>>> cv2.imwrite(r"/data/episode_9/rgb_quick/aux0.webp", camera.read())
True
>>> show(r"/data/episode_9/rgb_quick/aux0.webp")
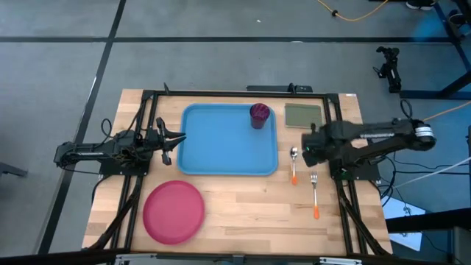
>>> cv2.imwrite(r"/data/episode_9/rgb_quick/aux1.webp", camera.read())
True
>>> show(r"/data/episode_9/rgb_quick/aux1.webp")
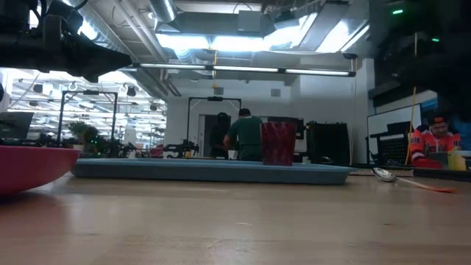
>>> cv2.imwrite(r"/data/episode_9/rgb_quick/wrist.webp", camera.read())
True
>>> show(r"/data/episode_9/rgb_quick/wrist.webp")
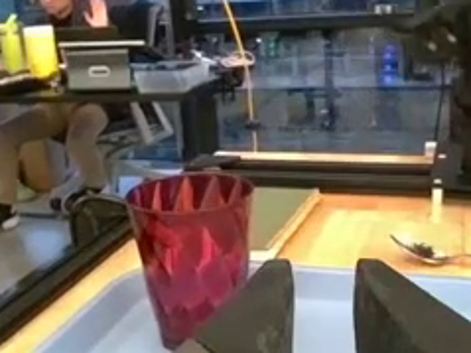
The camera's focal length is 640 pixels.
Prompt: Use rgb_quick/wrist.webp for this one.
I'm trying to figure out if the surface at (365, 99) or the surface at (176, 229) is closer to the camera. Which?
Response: The surface at (176, 229).

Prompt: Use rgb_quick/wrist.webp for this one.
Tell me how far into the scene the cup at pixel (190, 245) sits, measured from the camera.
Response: Approx. 0.43 m.

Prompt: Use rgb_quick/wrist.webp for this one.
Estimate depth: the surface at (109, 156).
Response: Approx. 3.07 m.

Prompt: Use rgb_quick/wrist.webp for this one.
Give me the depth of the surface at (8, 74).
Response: Approx. 2.38 m.

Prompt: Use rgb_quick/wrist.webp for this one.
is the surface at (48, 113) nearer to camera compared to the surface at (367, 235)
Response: No.

